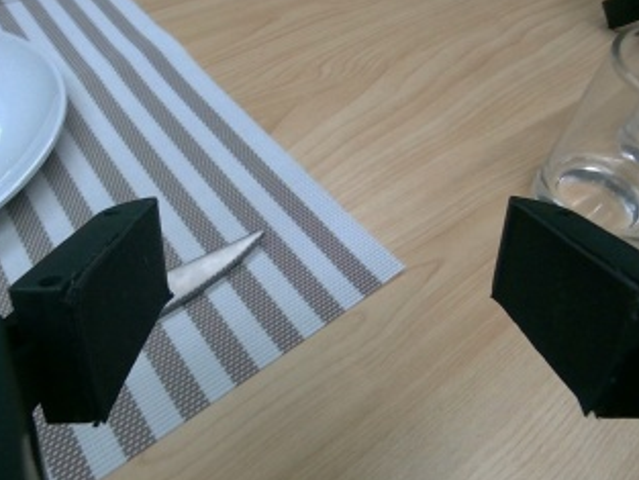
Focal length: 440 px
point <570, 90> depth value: 31.4 centimeters.
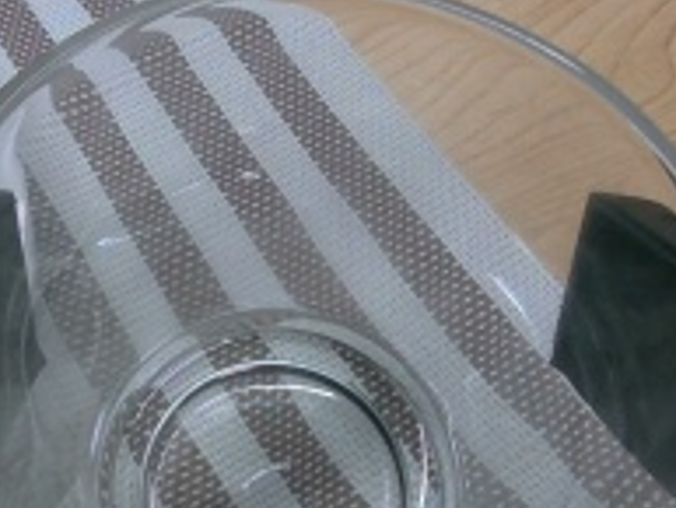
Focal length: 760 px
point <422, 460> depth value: 13.6 centimeters.
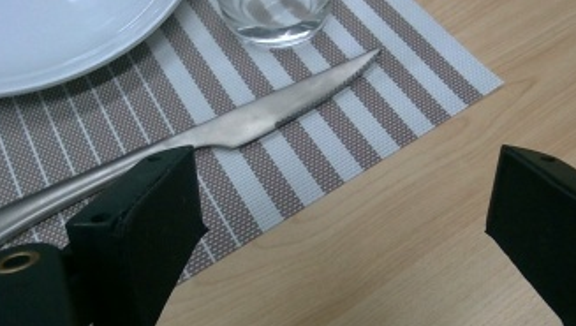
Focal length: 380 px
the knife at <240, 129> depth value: 19.8 centimeters.
